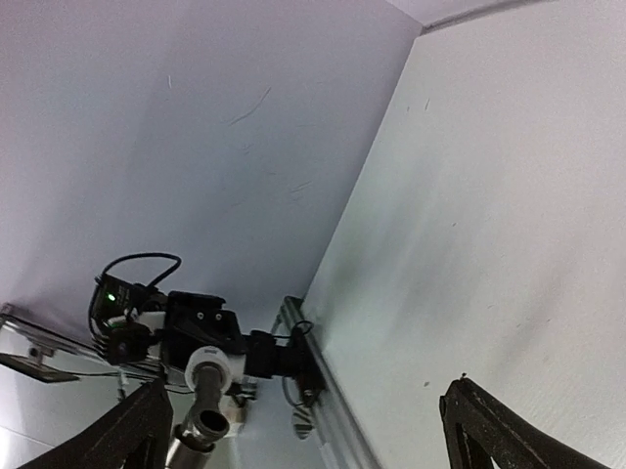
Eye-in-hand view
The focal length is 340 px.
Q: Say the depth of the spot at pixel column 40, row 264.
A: 64.1 centimeters
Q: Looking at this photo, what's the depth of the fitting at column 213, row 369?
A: 24.8 centimeters
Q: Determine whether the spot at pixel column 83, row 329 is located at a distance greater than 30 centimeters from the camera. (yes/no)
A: yes
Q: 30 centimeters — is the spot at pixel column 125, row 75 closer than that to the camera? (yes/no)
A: no
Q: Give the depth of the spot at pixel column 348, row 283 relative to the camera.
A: 64.0 centimeters
